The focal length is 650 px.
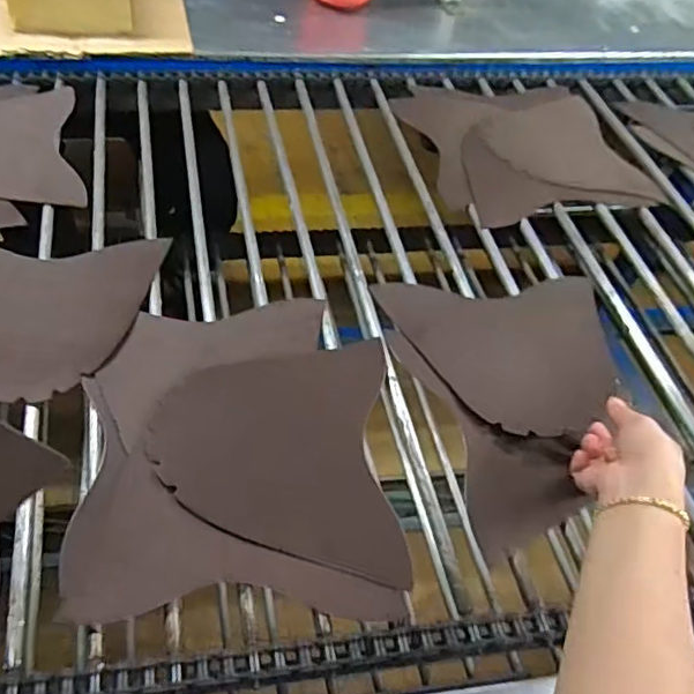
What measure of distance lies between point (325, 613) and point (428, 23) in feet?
3.374

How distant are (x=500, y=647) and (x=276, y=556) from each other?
186mm

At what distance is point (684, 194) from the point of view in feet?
3.121

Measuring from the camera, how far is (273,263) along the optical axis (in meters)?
1.117

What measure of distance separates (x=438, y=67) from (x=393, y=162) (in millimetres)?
238

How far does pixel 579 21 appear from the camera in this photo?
122.0 centimetres

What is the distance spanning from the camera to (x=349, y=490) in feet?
1.793

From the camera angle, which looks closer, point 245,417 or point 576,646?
point 576,646

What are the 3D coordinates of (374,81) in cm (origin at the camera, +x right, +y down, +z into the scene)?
(3.3, -38.9, 102.4)

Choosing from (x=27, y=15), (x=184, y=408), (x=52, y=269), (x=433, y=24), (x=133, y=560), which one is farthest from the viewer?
(x=433, y=24)

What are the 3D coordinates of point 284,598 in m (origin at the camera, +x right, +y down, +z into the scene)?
(-0.050, 0.198, 0.490)

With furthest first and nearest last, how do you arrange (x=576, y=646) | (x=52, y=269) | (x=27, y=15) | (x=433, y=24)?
(x=433, y=24) > (x=27, y=15) > (x=52, y=269) > (x=576, y=646)

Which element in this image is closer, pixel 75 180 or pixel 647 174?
pixel 75 180

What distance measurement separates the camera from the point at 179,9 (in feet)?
3.356

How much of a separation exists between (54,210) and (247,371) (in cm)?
33.6

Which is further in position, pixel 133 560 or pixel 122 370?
pixel 122 370

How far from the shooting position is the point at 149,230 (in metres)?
0.744

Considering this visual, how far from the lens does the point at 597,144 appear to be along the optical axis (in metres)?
1.008

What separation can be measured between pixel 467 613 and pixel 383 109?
732 millimetres

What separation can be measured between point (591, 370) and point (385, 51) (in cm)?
67.0

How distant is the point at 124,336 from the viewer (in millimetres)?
617

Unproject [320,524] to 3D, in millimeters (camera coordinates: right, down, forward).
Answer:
(-24, 148, 527)

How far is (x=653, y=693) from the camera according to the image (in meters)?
0.349
